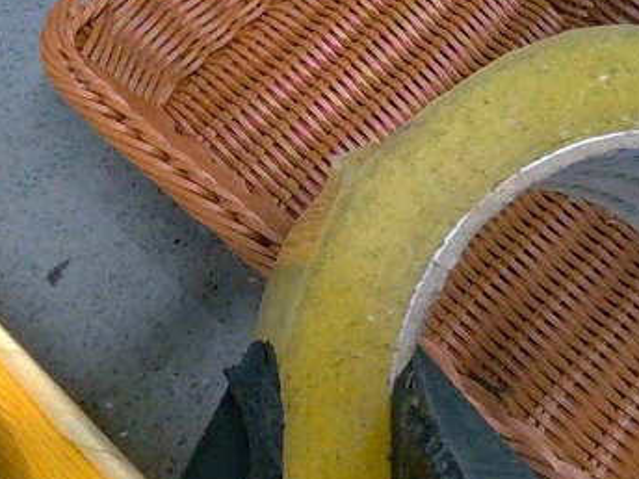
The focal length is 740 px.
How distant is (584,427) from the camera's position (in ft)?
0.913

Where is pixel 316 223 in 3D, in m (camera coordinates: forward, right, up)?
(0.102, -0.001, 0.002)

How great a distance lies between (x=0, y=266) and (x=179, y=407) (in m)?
0.097

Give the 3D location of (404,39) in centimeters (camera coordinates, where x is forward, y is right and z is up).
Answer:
(34.3, 3.8, 9.2)

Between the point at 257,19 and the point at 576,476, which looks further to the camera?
the point at 257,19

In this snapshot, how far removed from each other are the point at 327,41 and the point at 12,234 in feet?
0.539

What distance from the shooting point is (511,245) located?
0.305 metres

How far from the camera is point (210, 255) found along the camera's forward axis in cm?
30.7

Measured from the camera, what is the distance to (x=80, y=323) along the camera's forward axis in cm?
29.1

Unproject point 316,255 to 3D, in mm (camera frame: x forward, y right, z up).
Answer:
(96, -1, -2)

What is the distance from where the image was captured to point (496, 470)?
77 mm

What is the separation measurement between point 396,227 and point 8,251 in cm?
24.8

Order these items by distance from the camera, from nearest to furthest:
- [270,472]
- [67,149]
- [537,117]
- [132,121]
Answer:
[270,472] < [537,117] < [132,121] < [67,149]

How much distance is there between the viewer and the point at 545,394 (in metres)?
0.283

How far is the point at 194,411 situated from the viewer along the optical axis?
11.06 inches

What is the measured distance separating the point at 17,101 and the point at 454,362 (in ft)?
0.736

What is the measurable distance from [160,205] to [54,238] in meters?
0.047

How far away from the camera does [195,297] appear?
29.9cm

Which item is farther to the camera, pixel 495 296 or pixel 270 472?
pixel 495 296

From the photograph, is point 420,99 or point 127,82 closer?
point 127,82

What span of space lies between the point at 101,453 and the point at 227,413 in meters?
0.139

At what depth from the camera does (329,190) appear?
106 millimetres

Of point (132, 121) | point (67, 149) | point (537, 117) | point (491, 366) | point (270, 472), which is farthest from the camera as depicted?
point (67, 149)
